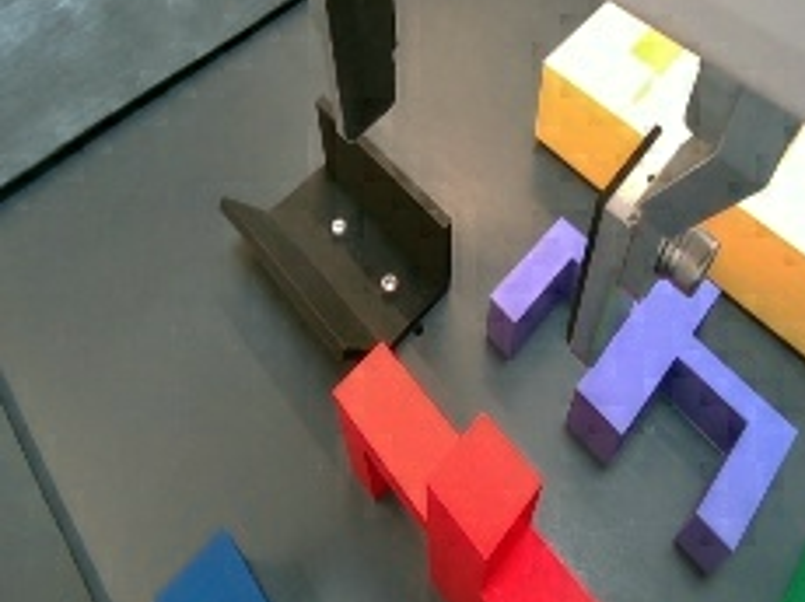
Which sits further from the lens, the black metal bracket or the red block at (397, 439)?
The black metal bracket
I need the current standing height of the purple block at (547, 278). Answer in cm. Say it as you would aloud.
Three centimetres
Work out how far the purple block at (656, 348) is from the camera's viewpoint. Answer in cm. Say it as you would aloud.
Thirty centimetres
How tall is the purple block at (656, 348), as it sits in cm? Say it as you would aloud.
Three centimetres
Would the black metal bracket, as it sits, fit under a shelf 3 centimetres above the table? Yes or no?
No
